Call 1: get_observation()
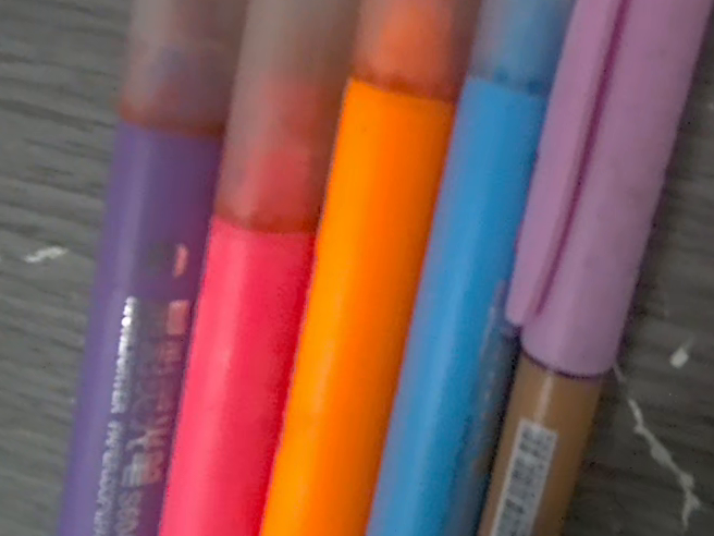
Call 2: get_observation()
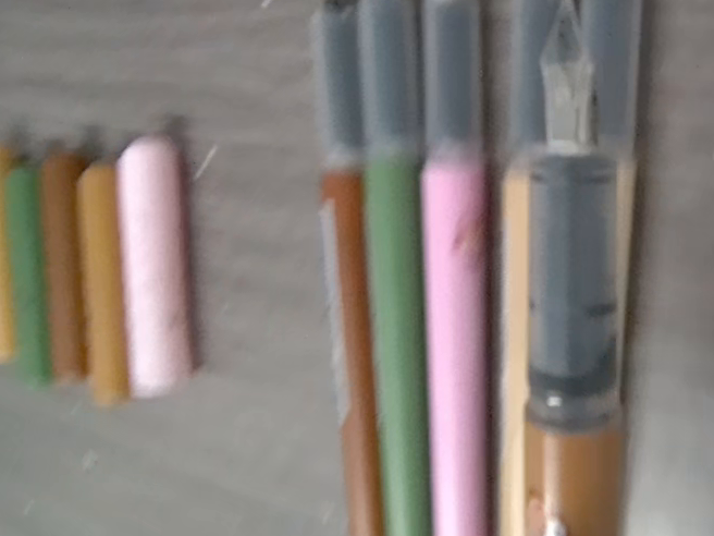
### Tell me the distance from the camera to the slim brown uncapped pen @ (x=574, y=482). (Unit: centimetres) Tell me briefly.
Depth: 8.0 centimetres.

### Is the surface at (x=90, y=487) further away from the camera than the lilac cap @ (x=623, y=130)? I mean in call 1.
yes

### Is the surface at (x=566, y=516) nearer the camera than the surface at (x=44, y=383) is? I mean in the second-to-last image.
yes

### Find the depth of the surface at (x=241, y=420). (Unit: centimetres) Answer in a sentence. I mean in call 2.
I'd estimate 20.5 centimetres.

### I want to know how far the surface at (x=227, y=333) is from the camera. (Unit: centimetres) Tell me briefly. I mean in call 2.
Somewhere near 20.4 centimetres.

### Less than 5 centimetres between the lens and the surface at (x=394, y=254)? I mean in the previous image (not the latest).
no

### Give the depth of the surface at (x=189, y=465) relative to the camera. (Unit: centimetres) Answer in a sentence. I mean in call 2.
It's about 22.2 centimetres away.

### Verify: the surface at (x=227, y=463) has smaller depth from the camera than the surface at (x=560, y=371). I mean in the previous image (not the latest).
no

